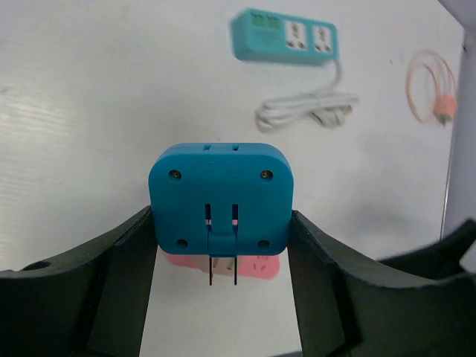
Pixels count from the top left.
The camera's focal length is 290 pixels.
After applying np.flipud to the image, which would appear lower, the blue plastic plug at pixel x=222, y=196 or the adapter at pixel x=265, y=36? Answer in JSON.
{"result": "the adapter"}

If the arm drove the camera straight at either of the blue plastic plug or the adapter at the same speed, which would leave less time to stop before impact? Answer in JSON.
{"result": "the blue plastic plug"}

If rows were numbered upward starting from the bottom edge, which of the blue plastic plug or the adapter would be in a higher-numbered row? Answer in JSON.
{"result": "the adapter"}

